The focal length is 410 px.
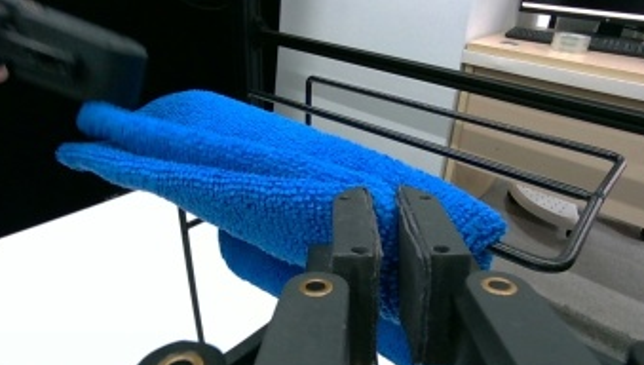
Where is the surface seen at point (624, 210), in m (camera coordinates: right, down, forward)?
(0.883, 0.080, 1.149)

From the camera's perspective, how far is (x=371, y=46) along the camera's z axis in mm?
1512

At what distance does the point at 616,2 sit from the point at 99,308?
164.4 cm

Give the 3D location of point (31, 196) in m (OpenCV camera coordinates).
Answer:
(-0.906, 0.046, 1.333)

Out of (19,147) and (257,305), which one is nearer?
(257,305)

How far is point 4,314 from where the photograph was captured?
0.434 m

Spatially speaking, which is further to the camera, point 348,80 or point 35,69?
point 348,80

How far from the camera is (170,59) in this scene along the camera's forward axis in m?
1.492

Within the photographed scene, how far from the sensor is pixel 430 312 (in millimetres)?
74

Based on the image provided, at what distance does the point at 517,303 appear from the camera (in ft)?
0.199

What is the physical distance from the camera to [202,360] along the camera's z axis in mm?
55

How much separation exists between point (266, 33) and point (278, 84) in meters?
0.439

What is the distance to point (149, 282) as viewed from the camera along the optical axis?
0.480m

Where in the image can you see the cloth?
[266,170]

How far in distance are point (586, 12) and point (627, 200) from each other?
680mm

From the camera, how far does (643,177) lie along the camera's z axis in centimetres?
109.2

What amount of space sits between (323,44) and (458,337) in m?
1.314

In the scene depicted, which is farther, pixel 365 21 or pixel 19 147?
pixel 365 21
